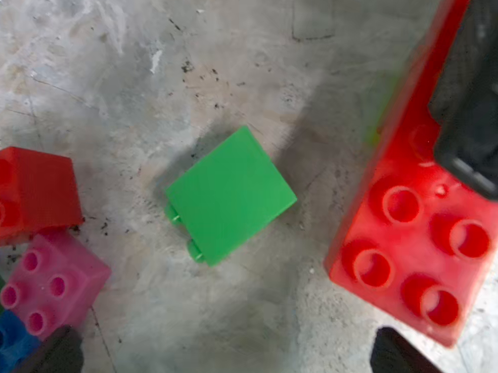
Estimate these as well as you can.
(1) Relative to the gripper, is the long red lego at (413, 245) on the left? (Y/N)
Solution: N.
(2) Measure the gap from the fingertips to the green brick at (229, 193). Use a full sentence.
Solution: The separation between the fingertips and the green brick at (229, 193) measures 4.3 centimetres.
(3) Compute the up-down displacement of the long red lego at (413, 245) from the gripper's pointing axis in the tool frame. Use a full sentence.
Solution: Looking through the wrist camera, the vertical separation between the gripper's forward line and the long red lego at (413, 245) is 2.1 centimetres up.
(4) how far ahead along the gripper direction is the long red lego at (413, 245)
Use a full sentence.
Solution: The approach depth from the fingertips to the long red lego at (413, 245) is about 1.1 centimetres.
